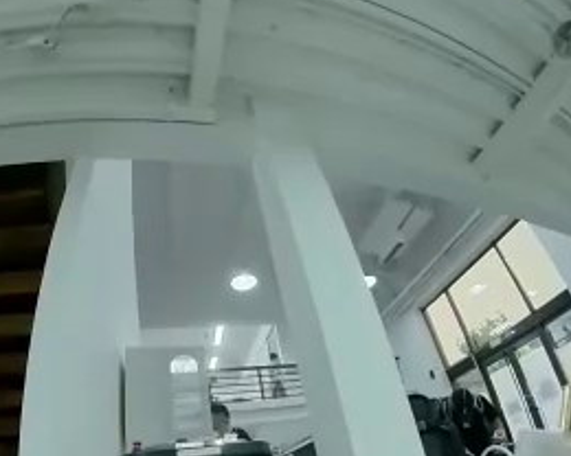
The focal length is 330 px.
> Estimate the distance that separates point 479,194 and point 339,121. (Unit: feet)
3.8
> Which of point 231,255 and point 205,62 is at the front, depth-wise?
point 205,62
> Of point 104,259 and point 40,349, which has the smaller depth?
point 40,349
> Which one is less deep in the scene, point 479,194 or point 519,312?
point 479,194
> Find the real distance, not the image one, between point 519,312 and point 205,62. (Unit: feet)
20.5
